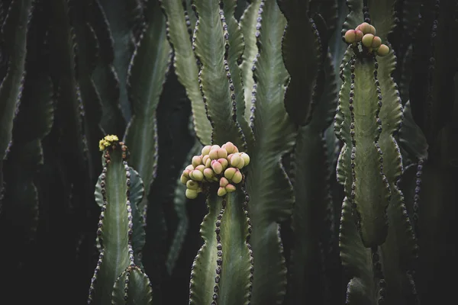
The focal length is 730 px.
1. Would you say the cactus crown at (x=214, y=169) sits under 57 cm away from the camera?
No.
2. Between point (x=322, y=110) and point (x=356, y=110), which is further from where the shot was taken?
point (x=322, y=110)
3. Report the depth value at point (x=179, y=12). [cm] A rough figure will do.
111
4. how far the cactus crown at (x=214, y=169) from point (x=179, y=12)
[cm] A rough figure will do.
35
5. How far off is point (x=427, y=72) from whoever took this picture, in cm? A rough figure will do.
102
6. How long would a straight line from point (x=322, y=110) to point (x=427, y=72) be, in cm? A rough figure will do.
16
